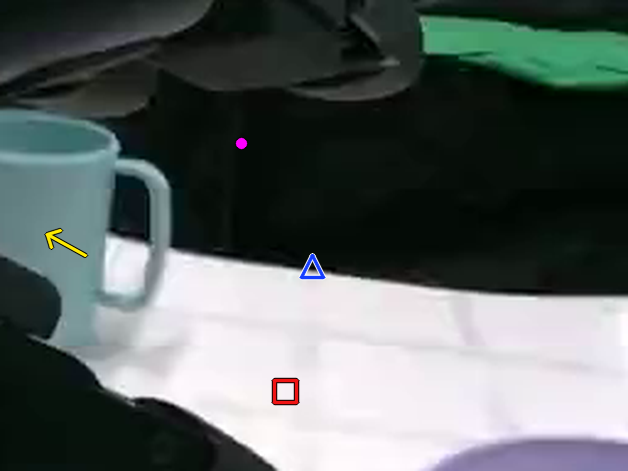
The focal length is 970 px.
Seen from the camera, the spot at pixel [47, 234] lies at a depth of 15.3 inches.
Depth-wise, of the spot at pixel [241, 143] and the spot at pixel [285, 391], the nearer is the spot at pixel [285, 391].
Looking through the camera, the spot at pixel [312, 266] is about 33.9 inches away.
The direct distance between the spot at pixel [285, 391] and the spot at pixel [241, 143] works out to 16.2 inches.
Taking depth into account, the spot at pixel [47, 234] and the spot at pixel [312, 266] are 19.1 inches apart.
